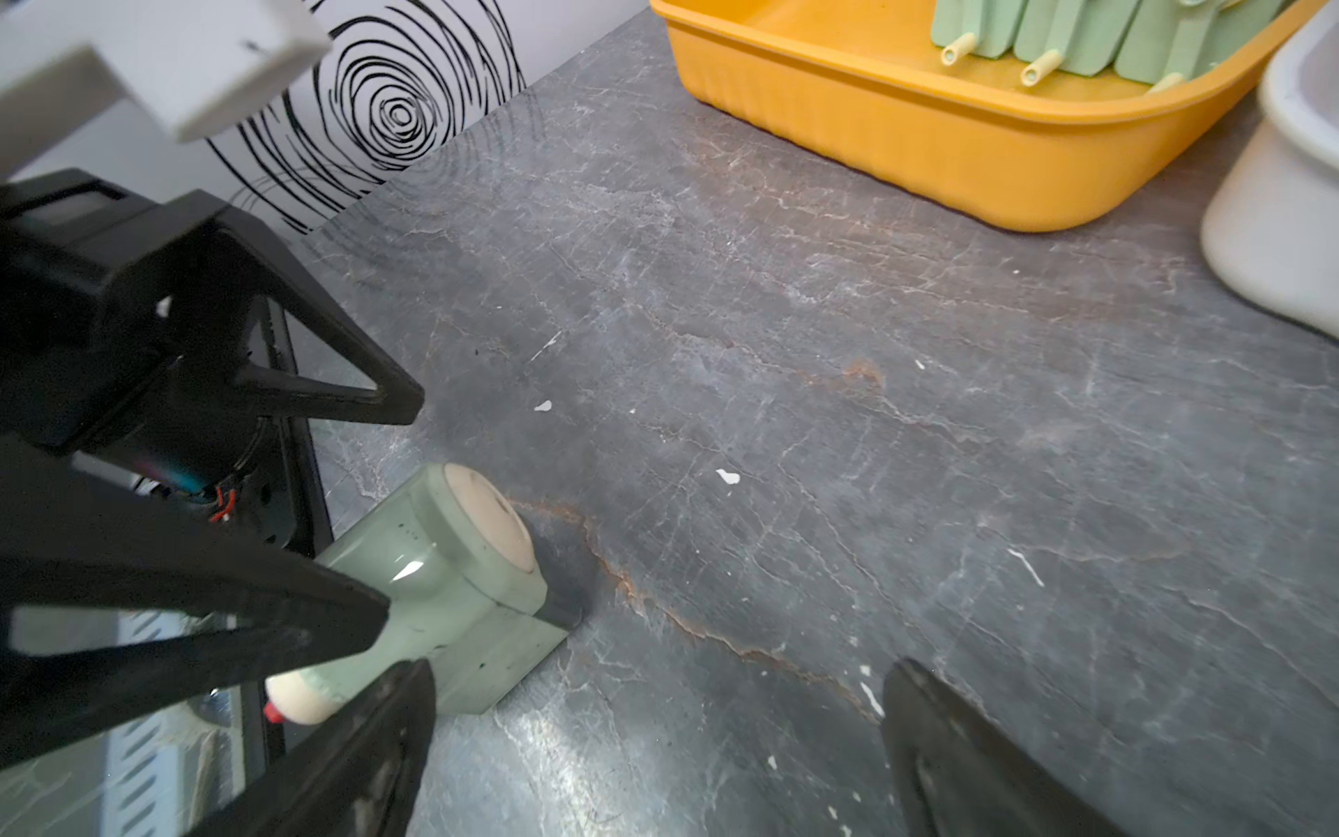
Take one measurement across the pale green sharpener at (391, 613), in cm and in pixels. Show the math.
True span: about 8.2 cm
Edge pixels: (332, 543), (476, 713)
Span in pixels = sqrt((476 - 332)^2 + (713 - 543)^2) = 223 px
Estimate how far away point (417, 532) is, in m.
0.142
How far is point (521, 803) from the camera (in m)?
0.178
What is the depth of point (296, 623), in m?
0.099
